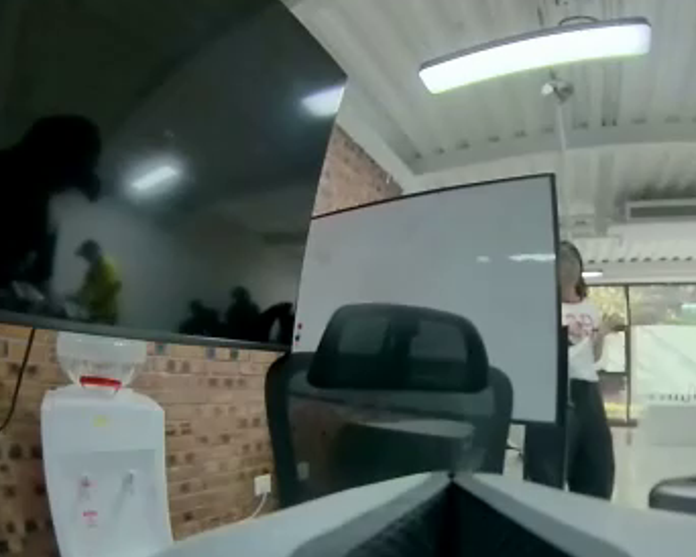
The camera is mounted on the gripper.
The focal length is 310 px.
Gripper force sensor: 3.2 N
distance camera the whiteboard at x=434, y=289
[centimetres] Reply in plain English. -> Somewhere near 104.4 cm.
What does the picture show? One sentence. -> It shows an indoor room with a black office chair in front of a whiteboard, a large dark screen and a white water dispenser by a brick wall, and a person standing partly behind the board.
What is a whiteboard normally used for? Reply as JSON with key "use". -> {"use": "writing and drawing with erasable markers"}
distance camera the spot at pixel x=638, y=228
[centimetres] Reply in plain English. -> It's roughly 227.9 cm from the lens.
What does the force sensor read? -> The gripper force sensor reads 3.2 N.
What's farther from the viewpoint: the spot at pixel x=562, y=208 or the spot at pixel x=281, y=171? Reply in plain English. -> It would be the spot at pixel x=562, y=208.
